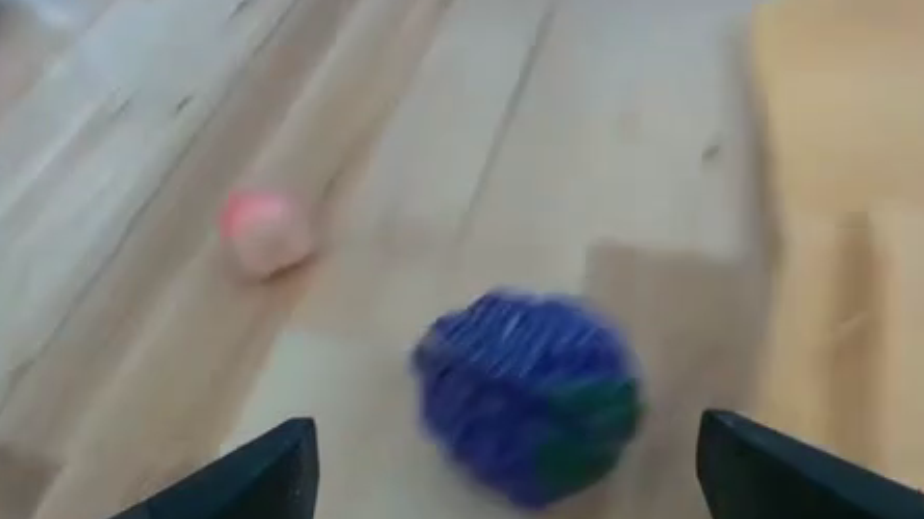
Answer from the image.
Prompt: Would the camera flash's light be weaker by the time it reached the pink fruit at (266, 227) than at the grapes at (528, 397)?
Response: yes

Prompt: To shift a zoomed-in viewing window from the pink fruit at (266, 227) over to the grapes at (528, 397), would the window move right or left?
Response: right

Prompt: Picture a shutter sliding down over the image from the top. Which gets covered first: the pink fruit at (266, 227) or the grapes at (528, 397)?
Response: the pink fruit

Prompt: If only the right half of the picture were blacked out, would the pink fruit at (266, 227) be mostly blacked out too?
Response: no

